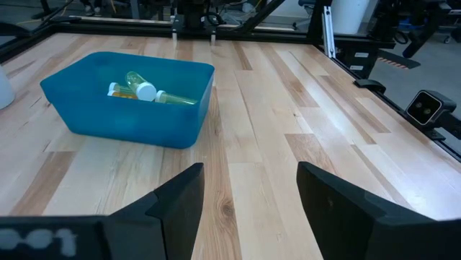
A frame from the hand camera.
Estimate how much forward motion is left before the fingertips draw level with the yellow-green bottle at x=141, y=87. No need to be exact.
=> About 8 inches.
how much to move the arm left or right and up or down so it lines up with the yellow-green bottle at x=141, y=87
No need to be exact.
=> 5 inches left and 0 inches up.
